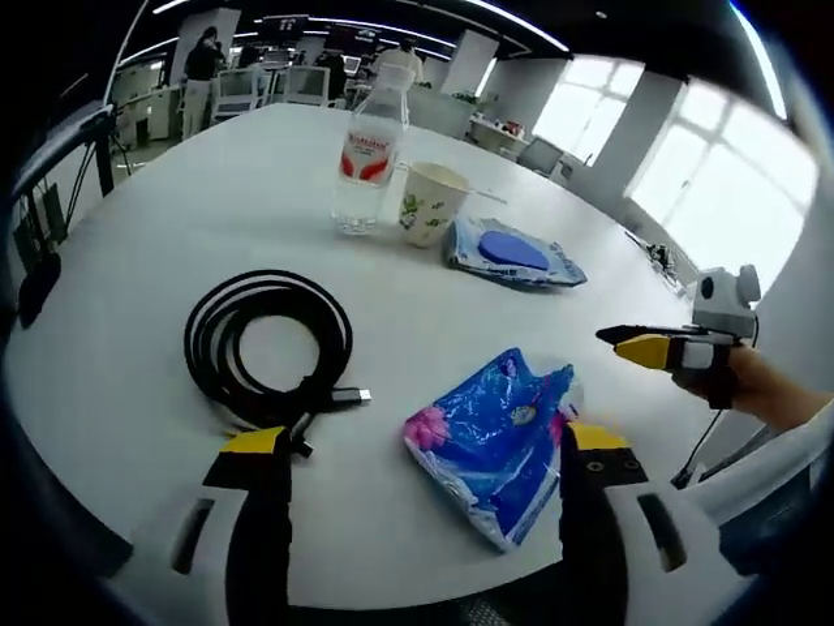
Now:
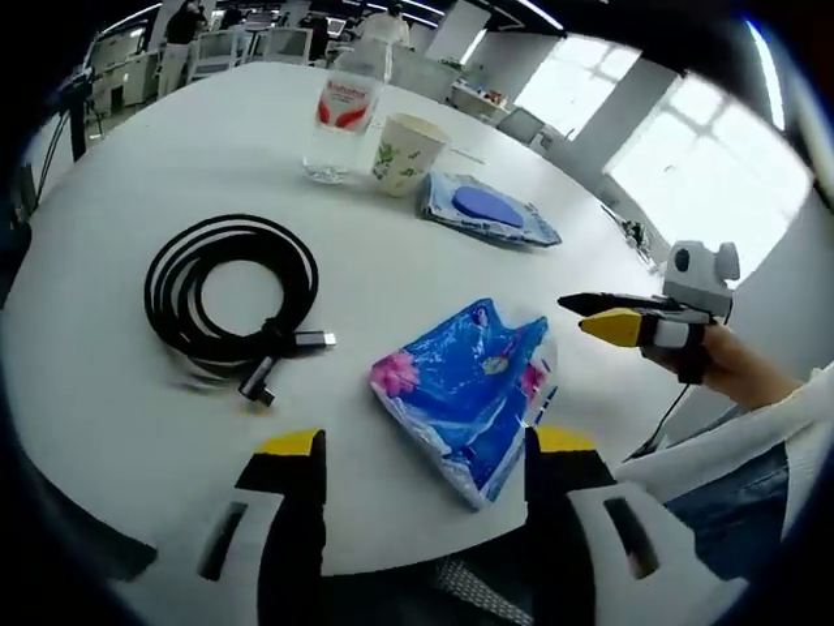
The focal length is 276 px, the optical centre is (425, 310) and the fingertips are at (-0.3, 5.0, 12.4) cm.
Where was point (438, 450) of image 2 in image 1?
[466, 501]
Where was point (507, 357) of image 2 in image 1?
[535, 407]
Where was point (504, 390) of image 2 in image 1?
[532, 439]
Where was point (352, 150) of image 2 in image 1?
[378, 202]
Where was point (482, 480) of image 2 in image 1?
[509, 525]
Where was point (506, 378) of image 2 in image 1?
[534, 428]
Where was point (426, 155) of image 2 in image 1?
[450, 206]
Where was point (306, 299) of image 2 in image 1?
[342, 357]
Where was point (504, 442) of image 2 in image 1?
[531, 489]
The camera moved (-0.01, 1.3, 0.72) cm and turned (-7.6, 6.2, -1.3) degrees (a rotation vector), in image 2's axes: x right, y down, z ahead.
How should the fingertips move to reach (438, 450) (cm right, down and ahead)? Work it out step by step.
Match in image 1: (466, 501)
Lens distortion: too large to triangulate
Estimated depth ≈ 11.4 cm
Right of the camera ≈ 0.6 cm
Down from the camera ≈ 6.4 cm
From the fingertips = (right, down, depth) − fingertips = (0.6, 6.4, 11.4) − (-0.3, 5.0, 12.4) = (0.9, 1.4, -1.0) cm
Would closing now pinch that exact spot? maybe
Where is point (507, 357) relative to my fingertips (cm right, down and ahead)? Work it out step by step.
Match in image 1: (535, 407)
Lens distortion: too large to triangulate
Estimated depth ≈ 19.0 cm
Right of the camera ≈ 5.9 cm
Down from the camera ≈ 3.4 cm
From the fingertips = (right, down, depth) − fingertips = (5.9, 3.4, 19.0) − (-0.3, 5.0, 12.4) = (6.2, -1.6, 6.6) cm
Would closing now pinch that exact spot? no
